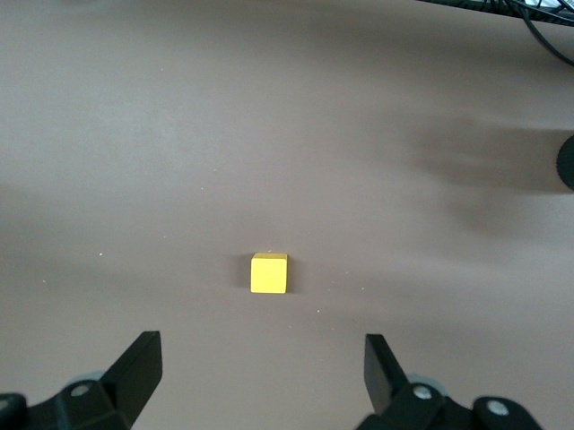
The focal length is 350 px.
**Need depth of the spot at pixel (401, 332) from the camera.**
54.3 centimeters

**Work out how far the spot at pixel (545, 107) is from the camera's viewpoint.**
51.7 centimeters

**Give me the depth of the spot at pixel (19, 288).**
54.6 centimeters

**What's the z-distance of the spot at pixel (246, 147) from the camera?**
52.6 centimeters

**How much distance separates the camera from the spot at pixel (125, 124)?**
52.6 centimeters

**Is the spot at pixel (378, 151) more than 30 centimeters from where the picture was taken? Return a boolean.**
true

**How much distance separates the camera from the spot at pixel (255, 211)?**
53.3 centimeters

